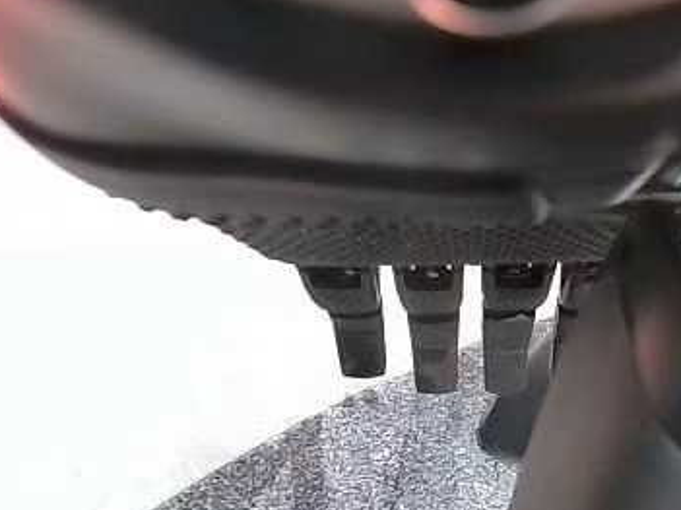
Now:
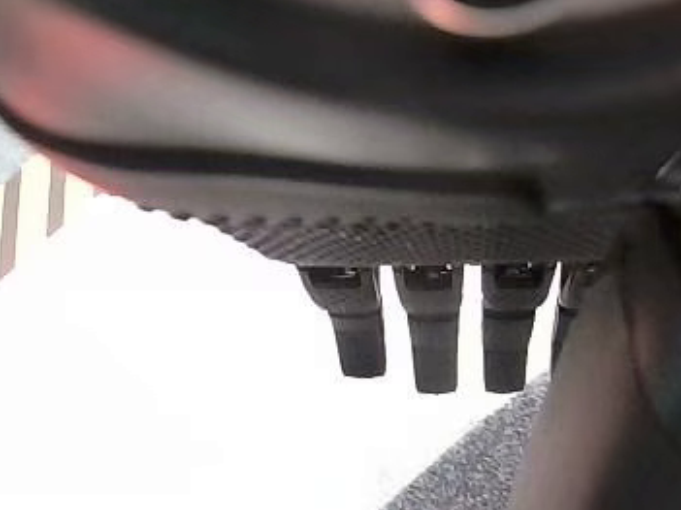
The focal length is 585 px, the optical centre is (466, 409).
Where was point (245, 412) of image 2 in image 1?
[53, 371]
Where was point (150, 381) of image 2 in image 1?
out of view
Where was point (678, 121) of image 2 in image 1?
on the gripper
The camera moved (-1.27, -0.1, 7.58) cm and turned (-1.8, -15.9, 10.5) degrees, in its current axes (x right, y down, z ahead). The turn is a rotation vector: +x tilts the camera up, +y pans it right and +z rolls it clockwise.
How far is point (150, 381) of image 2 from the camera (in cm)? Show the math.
Match in image 1: out of view, so can't triangulate
Estimated depth ≈ 58.4 cm
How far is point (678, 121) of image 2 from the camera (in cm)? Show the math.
Match in image 1: it moves with the camera, so can't triangulate
Estimated depth ≈ 5.8 cm
